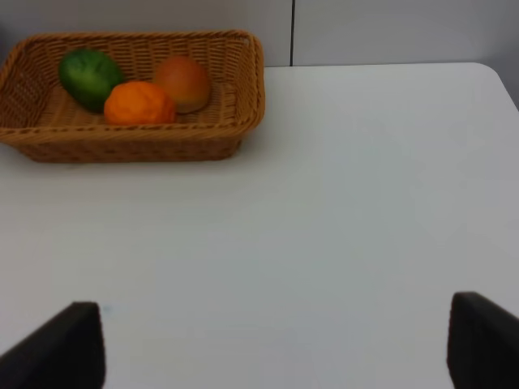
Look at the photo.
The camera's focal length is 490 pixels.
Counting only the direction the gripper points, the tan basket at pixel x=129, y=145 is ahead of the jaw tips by 39.1 centimetres.
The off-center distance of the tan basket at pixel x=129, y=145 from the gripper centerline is 13.6 centimetres to the left.
